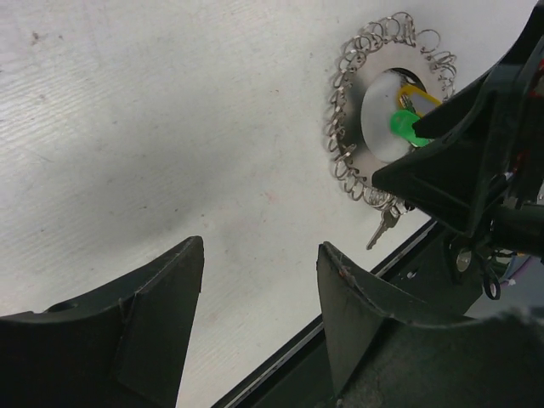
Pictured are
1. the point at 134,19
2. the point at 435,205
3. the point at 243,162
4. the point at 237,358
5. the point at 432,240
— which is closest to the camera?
the point at 134,19

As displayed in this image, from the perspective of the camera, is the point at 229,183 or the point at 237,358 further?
the point at 237,358

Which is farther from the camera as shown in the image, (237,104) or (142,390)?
(237,104)

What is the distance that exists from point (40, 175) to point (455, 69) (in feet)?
1.235

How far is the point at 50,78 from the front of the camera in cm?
17.7

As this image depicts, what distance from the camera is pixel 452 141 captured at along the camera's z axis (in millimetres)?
183

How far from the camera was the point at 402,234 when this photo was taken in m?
0.347

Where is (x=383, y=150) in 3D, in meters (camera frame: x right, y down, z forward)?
(0.106, -0.053, 0.311)

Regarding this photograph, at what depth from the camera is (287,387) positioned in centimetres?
30.1

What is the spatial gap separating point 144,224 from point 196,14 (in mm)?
137

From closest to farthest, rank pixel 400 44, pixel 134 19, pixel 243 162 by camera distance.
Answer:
pixel 134 19 → pixel 243 162 → pixel 400 44

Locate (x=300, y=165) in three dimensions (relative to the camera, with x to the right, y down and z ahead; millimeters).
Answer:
(24, -34, 267)

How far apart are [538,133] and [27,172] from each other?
0.888ft

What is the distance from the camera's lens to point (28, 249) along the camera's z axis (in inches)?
7.27

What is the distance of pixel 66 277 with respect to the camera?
0.644 ft

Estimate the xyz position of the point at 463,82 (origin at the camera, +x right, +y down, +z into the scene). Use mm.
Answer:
(207, -135, 354)

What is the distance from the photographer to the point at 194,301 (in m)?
0.135

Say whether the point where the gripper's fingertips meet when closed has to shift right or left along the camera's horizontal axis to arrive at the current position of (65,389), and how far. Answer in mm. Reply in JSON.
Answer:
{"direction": "left", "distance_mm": 31}

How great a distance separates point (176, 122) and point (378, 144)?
0.606ft

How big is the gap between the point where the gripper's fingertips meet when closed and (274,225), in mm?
115

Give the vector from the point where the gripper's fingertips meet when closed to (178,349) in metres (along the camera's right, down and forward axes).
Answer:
(-0.027, 0.032, -0.035)

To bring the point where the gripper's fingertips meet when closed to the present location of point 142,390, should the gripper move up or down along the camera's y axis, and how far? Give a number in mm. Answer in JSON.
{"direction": "down", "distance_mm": 29}

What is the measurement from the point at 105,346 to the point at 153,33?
191 mm

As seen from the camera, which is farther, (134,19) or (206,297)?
(206,297)

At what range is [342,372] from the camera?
0.096m

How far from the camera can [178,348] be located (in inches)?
4.53

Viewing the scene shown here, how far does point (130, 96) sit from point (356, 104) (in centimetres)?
17.8
